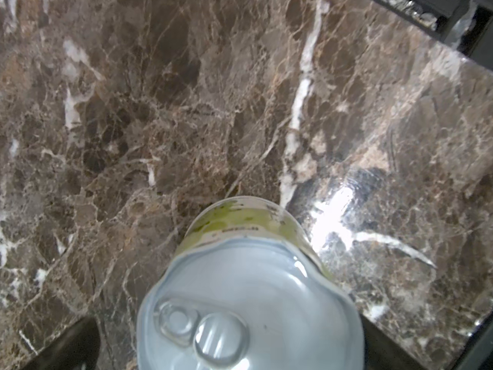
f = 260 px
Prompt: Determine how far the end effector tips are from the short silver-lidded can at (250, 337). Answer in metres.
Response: 0.023 m

